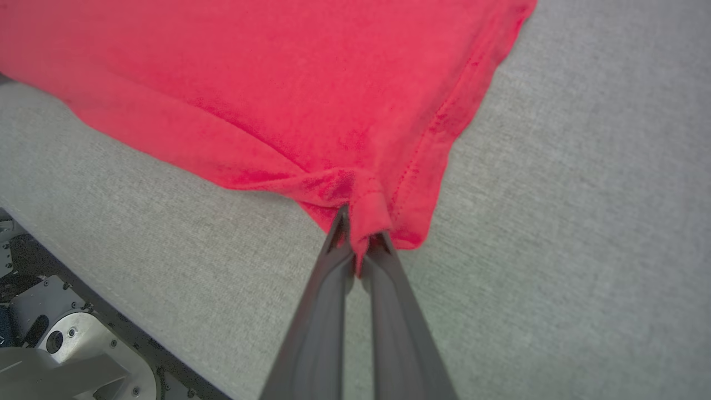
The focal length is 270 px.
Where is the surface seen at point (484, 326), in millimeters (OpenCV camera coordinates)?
(57, 57, 118)

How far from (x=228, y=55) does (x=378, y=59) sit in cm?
8.2

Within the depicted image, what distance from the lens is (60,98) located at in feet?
0.509

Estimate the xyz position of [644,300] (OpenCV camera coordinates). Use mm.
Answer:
(130, 46, 115)

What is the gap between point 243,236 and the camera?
13.4 centimetres

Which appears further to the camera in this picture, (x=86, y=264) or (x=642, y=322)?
(x=86, y=264)

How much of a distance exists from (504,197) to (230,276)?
0.136 m

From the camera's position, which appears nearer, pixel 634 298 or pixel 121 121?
pixel 634 298

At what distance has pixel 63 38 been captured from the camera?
0.161 m

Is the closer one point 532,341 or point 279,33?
point 532,341

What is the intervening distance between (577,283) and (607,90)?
0.101 meters

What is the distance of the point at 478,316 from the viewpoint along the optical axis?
119 mm

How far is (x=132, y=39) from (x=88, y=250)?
124 mm

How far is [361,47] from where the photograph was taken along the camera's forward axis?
0.142 metres

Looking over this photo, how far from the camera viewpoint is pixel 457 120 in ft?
0.436

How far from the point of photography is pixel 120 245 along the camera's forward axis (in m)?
0.144

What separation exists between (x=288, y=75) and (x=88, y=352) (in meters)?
0.420

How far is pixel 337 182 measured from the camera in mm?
120

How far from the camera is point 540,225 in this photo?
12.3cm

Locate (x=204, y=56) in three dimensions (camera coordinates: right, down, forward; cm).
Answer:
(-8.2, -7.8, 14.9)

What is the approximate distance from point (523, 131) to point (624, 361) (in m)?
0.112
